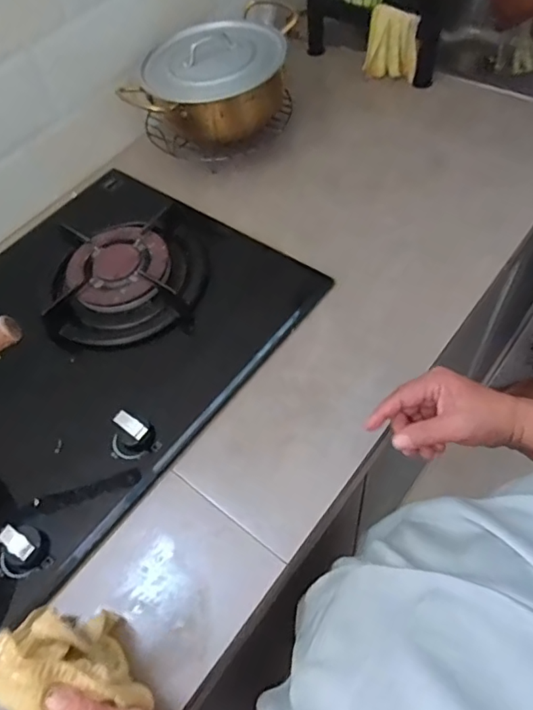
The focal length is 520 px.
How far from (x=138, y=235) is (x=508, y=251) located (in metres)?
0.456

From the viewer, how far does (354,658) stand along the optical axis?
0.299 metres

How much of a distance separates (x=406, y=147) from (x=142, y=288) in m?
0.449

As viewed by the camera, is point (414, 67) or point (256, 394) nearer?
point (256, 394)

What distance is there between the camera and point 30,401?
0.589 meters

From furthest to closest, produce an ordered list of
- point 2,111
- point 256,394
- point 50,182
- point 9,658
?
point 50,182, point 2,111, point 256,394, point 9,658

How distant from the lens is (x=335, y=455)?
535mm

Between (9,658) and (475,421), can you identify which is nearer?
(9,658)

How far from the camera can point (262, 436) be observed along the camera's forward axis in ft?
1.791

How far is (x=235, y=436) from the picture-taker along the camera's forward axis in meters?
0.548

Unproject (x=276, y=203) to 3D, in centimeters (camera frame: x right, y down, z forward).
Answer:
(1.3, -21.1, 72.7)

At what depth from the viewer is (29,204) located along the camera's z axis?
732 millimetres

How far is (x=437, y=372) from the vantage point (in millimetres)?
466

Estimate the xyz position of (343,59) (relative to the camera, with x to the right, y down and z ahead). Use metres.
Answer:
(0.133, -0.511, 0.899)

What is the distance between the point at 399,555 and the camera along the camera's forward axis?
0.359 meters

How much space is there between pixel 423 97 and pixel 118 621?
2.654 feet

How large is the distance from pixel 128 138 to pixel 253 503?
1.890 ft

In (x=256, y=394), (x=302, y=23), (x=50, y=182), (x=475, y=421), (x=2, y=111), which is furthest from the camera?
(x=302, y=23)

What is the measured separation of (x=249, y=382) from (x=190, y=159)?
379 millimetres

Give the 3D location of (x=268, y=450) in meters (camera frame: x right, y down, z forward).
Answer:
(0.002, 0.098, 0.540)

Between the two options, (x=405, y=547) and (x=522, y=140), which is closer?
(x=405, y=547)

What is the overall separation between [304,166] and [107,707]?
0.688 meters

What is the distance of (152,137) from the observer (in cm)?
77.5
